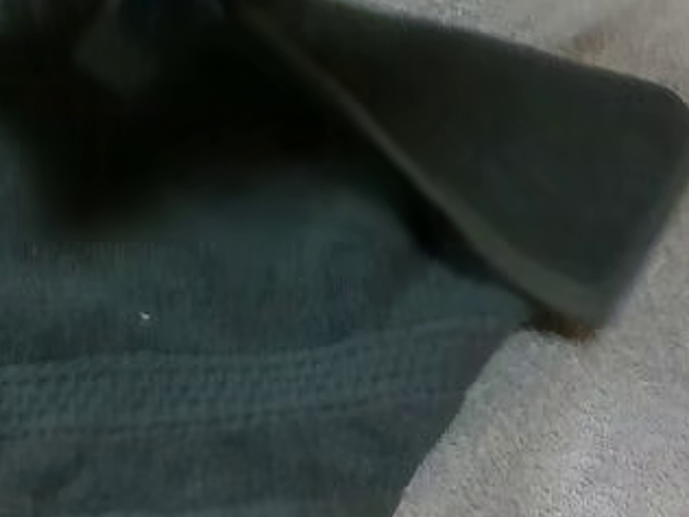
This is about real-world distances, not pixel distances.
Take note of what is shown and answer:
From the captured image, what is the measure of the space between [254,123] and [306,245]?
0.176 ft

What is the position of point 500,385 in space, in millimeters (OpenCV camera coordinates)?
(51, 42, 439)

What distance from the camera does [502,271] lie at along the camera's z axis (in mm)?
458

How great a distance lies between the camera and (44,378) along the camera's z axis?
0.407m

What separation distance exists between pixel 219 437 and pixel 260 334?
39 millimetres

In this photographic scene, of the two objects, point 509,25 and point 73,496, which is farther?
point 509,25

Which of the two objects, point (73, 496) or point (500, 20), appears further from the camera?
point (500, 20)

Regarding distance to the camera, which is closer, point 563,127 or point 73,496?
point 73,496

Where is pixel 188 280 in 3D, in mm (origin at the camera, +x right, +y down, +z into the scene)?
(-51, 7, 436)

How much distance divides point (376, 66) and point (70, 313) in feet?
0.500

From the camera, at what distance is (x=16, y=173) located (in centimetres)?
44.4

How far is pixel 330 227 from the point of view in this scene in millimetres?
455

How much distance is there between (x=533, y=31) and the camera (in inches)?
20.75

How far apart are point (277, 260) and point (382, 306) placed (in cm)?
3.8

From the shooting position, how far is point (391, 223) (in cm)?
46.1

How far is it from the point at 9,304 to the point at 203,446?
0.077 meters

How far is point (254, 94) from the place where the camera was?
48.1 centimetres

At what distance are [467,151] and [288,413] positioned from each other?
0.412ft

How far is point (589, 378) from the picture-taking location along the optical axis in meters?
0.446

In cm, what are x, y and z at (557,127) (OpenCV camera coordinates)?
(7.9, -4.9, 49.6)

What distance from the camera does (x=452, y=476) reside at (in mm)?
418
